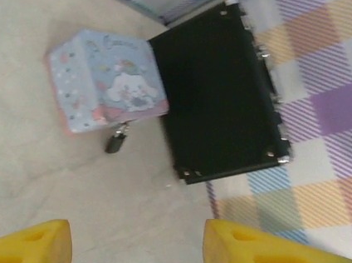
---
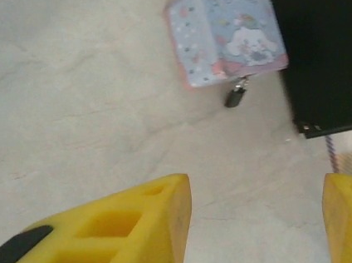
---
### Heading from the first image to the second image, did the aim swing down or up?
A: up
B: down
B: down

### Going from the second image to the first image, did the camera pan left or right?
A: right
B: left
A: right

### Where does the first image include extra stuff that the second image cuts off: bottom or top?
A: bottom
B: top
B: top

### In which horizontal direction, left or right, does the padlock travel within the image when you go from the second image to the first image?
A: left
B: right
A: left

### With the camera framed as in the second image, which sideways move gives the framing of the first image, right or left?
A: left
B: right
B: right

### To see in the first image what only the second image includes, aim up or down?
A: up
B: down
B: down

